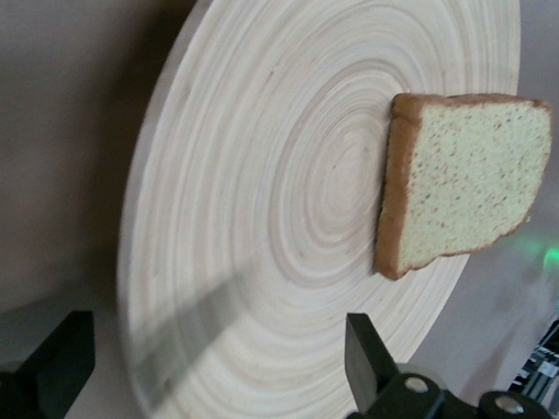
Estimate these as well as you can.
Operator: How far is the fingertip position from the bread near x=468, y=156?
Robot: 0.188 m
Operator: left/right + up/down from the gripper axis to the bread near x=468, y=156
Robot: right 0.147 m / up 0.056 m
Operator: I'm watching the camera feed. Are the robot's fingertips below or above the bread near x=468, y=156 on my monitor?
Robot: below
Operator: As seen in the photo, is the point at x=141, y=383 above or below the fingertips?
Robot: below
